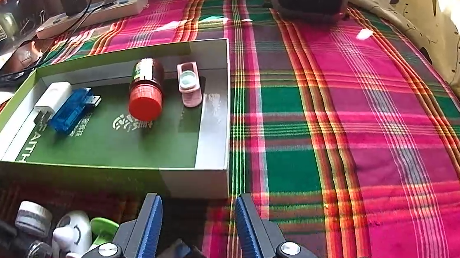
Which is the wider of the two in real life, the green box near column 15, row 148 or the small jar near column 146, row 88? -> the green box
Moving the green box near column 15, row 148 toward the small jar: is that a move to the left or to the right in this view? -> right
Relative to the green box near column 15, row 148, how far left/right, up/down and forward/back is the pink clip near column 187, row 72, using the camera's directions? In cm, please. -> right 18.8cm; up 6.9cm; back 0.6cm
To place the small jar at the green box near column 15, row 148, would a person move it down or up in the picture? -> down
